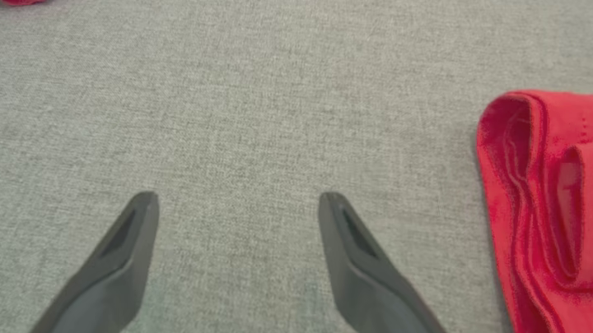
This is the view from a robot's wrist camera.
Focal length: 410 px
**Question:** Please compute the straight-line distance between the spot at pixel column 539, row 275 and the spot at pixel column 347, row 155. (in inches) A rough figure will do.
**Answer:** ~3 inches

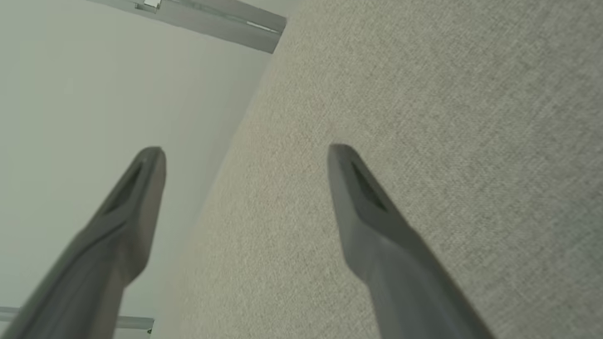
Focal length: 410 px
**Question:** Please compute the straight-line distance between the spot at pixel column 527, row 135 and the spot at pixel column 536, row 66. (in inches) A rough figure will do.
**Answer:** ~1 inch

